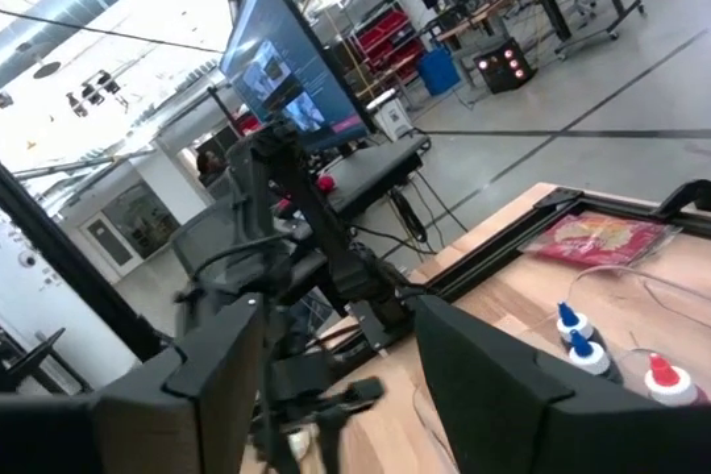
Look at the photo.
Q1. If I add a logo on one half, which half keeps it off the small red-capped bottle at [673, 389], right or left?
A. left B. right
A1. A.

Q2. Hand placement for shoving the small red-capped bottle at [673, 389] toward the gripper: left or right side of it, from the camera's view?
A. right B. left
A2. A.

